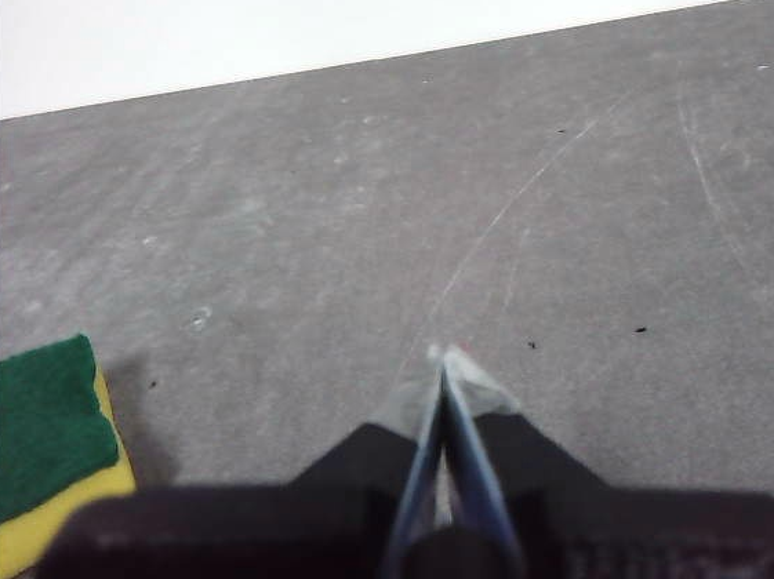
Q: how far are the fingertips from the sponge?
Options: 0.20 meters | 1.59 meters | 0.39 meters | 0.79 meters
0.20 meters

